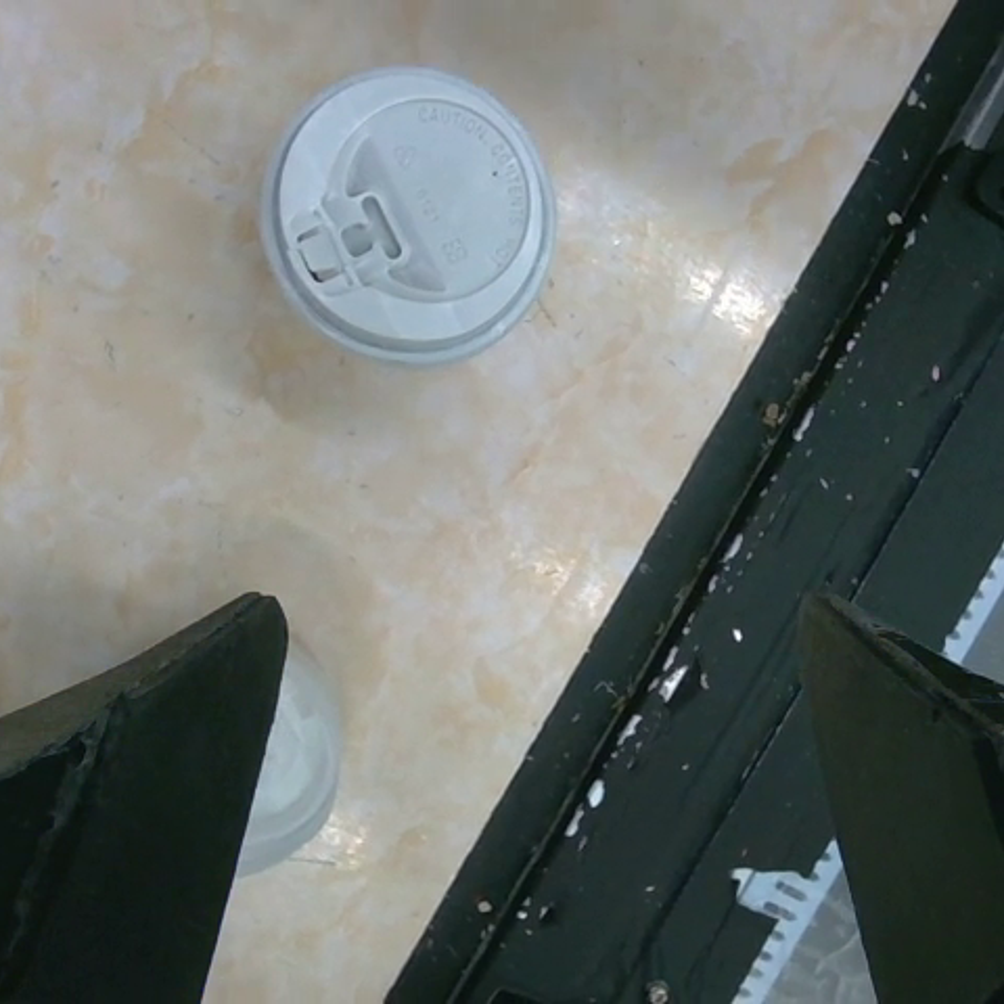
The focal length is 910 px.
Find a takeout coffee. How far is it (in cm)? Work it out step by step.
Position in the image: (413, 210)
Endpoints: (305, 112), (513, 321)
Apparent span = sqrt((513 - 305)^2 + (321 - 112)^2) = 295 px
Real span ≈ 8.5 cm
Depth = focal length * real span / apparent span = 910 * 8.5 / 295 = 26.2 cm
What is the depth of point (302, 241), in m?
0.260
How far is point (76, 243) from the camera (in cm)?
34.7
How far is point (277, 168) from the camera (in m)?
0.265
